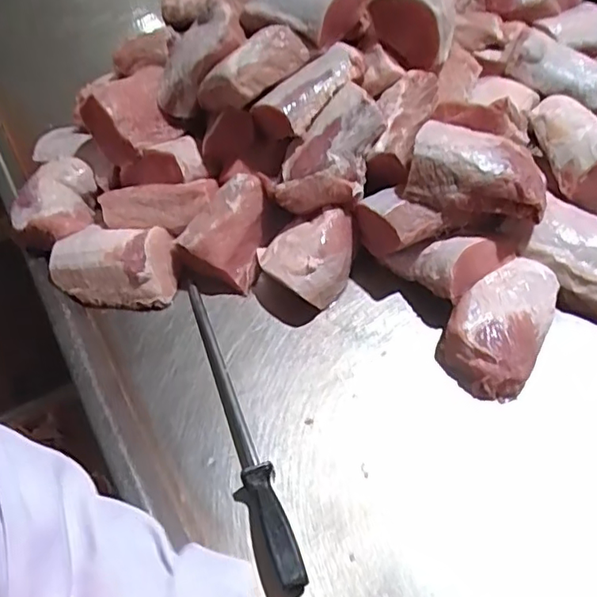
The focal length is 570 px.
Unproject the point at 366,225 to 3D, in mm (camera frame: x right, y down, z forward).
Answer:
(90, -98, 765)

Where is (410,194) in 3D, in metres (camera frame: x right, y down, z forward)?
(0.140, -0.130, 0.716)

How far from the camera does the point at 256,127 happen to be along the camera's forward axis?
32.32 inches

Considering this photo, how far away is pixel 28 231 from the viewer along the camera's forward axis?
0.778 m

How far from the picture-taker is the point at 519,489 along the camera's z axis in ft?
1.980

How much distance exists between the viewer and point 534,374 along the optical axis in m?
0.679

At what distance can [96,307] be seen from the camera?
776mm

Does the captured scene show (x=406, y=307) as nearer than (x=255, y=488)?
No

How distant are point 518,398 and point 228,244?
0.406m

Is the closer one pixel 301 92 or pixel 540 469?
pixel 540 469

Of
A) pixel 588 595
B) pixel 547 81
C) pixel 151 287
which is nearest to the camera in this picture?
pixel 588 595

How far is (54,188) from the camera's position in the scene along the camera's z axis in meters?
0.831

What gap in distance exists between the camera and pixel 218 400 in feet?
2.202

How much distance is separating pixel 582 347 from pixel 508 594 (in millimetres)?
308

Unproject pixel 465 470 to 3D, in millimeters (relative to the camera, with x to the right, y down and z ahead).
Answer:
(182, 187, 623)

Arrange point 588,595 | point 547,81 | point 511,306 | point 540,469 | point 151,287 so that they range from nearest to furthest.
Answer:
point 588,595 → point 540,469 → point 511,306 → point 151,287 → point 547,81

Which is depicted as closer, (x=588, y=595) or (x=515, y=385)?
(x=588, y=595)

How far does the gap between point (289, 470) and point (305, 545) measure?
0.079 metres

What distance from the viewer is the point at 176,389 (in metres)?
0.692

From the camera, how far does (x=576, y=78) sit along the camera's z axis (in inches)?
38.35

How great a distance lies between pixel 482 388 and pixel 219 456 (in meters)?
0.307

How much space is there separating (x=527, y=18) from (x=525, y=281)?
0.702m

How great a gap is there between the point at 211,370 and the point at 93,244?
24.0 cm
